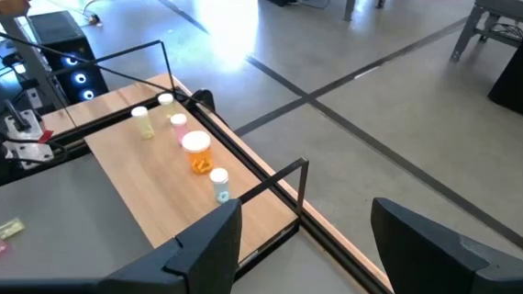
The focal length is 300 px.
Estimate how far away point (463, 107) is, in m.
2.156
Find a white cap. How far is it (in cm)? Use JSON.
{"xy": [196, 139], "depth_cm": 48.9}
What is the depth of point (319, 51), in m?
2.654
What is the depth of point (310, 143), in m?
1.855
